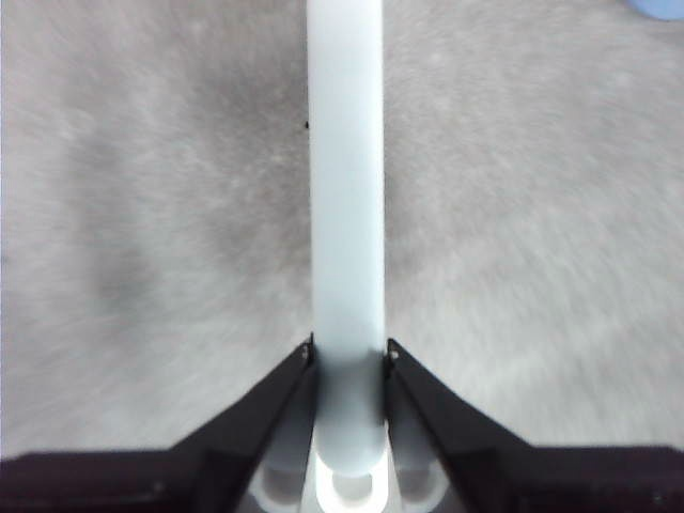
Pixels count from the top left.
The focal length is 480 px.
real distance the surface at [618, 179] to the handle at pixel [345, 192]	176 mm.
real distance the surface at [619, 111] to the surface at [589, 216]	55 mm.
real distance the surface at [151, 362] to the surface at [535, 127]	207 mm.
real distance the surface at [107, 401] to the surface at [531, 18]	264 mm.
